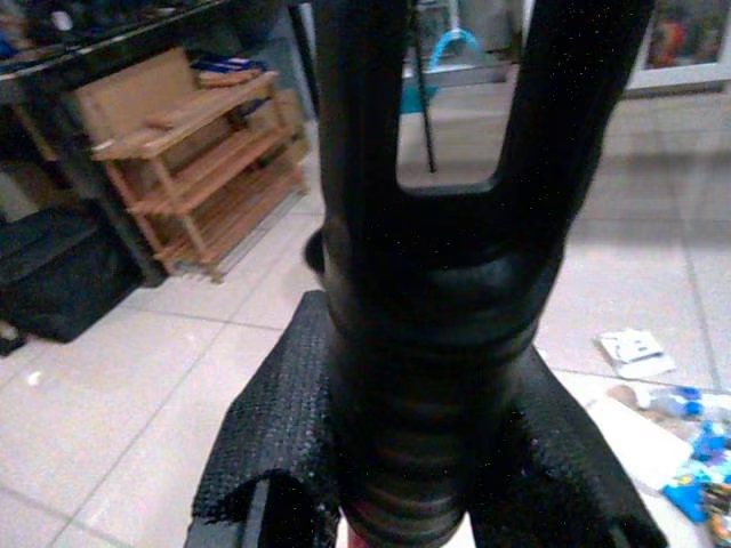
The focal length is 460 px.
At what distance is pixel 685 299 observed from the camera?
0.977 meters

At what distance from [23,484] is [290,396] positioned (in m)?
1.255

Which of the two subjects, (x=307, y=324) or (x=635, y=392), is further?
(x=635, y=392)

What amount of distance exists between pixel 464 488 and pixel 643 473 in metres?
0.828

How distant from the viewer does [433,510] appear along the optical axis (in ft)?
0.222

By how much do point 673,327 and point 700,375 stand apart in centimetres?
11.8

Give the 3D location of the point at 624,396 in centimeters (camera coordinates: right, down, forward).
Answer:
(46.9, 22.9, 82.9)

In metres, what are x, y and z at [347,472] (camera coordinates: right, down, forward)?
(-0.002, 0.029, 0.066)

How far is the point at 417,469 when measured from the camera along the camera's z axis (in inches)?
2.41

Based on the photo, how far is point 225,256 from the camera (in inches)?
59.58

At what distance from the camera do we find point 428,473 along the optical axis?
6.2 centimetres

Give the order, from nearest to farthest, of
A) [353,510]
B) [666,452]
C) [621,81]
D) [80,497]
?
[621,81] → [353,510] → [666,452] → [80,497]

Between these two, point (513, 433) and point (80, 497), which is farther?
point (80, 497)

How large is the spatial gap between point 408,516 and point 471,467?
1.3cm

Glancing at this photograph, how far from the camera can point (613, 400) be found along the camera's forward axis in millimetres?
825

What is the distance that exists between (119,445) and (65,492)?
122 mm

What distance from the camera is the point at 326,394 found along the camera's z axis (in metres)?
0.064

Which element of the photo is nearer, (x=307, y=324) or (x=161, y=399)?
(x=307, y=324)

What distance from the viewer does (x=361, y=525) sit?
0.074m

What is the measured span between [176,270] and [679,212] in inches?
58.07

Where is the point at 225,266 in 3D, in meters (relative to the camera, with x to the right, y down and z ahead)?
(-0.437, -0.009, 1.471)

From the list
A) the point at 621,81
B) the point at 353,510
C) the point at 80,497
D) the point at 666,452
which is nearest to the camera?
the point at 621,81

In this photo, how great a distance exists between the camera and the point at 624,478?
5.8cm
